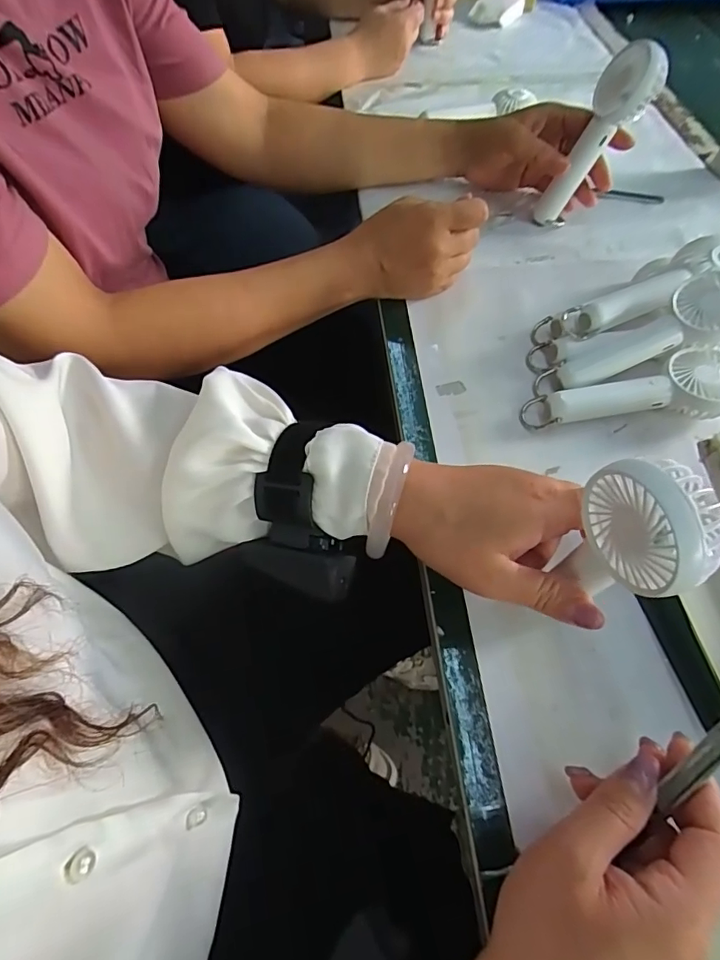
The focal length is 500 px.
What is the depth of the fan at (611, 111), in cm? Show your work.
Edges: (665, 51), (533, 212)
Actual span ≈ 19.5 cm
Span in pixels = √((665 − 533)² + (212 − 51)²) = 208 px
Depth = focal length × actual span ÷ span in pixels = 500 × 19.5 ÷ 208 = 46.9 cm
